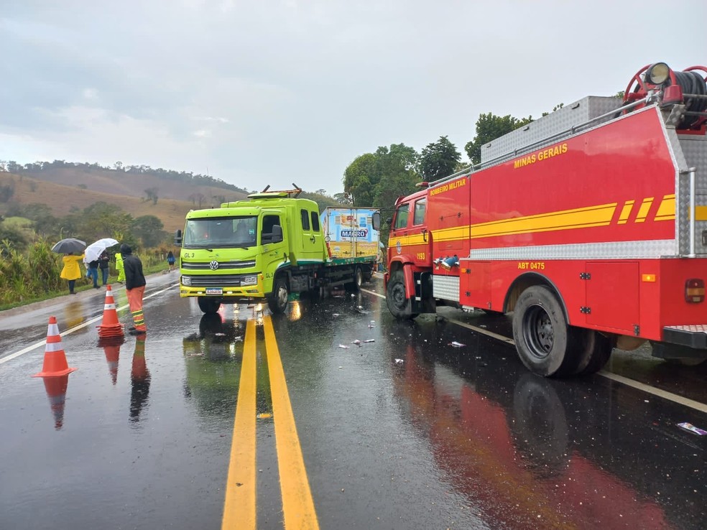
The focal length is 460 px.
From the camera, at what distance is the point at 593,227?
4867 millimetres

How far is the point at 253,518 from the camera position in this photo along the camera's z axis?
277 centimetres

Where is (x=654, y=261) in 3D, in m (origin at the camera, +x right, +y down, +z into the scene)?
(2.74, -0.04, 4.17)

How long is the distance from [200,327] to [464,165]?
2760cm

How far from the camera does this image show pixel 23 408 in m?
4.85

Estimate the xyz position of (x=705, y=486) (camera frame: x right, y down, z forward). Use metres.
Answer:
(2.36, 1.49, 3.08)

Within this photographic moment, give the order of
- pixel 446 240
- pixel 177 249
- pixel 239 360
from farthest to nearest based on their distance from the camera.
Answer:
pixel 177 249 > pixel 446 240 > pixel 239 360

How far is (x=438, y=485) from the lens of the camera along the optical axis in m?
3.14

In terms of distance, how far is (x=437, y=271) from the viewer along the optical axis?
333 inches

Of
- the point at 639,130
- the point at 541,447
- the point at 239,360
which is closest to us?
the point at 541,447

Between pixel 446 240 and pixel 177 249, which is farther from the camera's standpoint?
pixel 177 249

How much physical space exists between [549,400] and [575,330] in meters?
1.00

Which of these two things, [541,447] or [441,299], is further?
[441,299]

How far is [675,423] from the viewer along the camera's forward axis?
13.5 ft

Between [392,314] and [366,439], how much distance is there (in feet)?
20.4

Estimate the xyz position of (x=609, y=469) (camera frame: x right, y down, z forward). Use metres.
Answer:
(1.86, 1.49, 3.34)

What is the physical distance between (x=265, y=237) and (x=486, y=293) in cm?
558

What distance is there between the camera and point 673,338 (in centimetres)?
406

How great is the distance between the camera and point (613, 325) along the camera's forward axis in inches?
182

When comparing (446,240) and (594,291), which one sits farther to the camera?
(446,240)

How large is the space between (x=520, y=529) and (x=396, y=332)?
603 centimetres

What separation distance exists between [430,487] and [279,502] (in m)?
1.02

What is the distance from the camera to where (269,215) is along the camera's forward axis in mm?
11062
